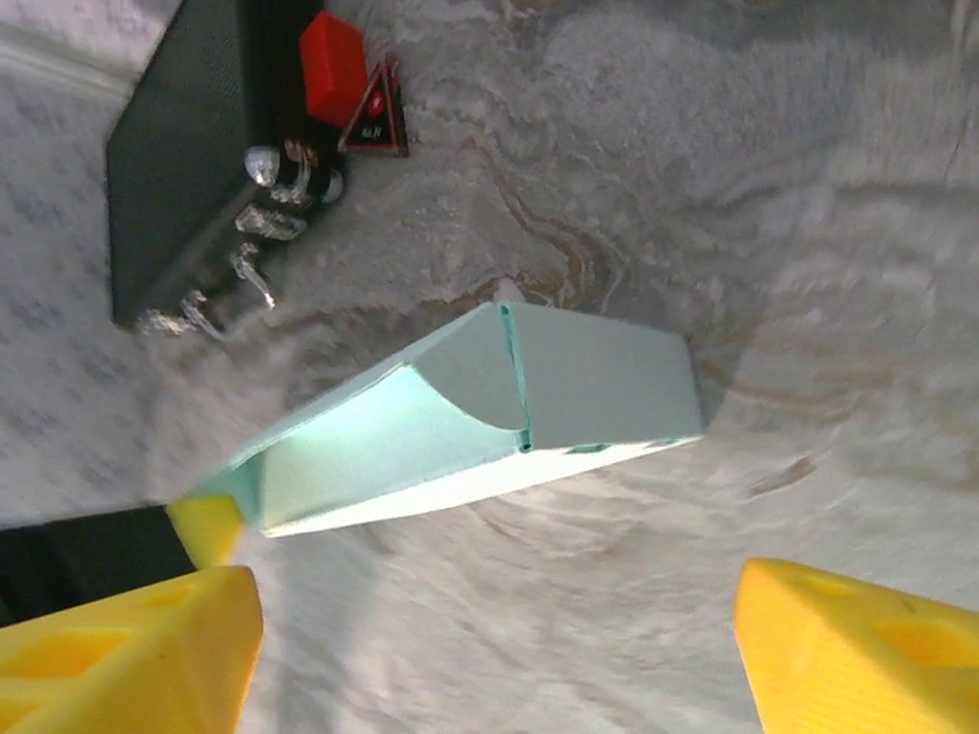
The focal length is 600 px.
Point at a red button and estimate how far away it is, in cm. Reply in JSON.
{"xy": [334, 54], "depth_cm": 37.3}
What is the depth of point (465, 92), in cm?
32.4
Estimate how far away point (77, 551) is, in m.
0.176
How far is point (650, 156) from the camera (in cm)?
24.5
